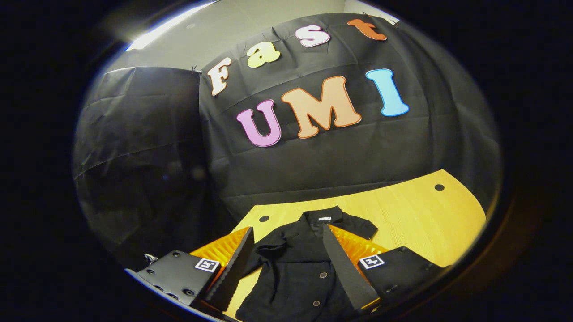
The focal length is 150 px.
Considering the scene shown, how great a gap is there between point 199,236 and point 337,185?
108.2cm

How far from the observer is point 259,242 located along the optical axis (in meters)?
0.458

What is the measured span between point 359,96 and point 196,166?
1.173 meters

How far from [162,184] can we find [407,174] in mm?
1405

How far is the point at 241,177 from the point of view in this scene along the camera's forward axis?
1.015 meters

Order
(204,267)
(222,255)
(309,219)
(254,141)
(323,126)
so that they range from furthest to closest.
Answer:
(254,141)
(323,126)
(309,219)
(222,255)
(204,267)

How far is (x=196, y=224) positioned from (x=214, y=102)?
3.479ft

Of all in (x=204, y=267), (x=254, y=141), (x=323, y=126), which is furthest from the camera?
(x=254, y=141)

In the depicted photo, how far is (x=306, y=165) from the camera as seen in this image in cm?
79.0

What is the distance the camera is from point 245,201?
1.074m

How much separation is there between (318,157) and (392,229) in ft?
1.755

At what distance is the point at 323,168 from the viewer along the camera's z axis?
2.470 ft

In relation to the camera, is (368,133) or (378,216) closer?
(378,216)

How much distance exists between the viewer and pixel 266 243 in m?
0.437

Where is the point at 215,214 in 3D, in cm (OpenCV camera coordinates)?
(-58.5, 38.9, 112.7)

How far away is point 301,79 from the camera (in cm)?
62.0

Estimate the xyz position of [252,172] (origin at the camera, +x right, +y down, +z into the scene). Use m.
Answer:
(-0.201, -0.019, 0.961)

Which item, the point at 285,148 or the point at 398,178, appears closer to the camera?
the point at 398,178

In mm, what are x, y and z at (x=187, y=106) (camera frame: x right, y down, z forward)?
(-730, -592, 828)

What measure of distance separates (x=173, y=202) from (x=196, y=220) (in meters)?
0.249

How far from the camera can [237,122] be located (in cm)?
88.1

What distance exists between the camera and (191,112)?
880 millimetres

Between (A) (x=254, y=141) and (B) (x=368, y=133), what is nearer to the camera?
(B) (x=368, y=133)
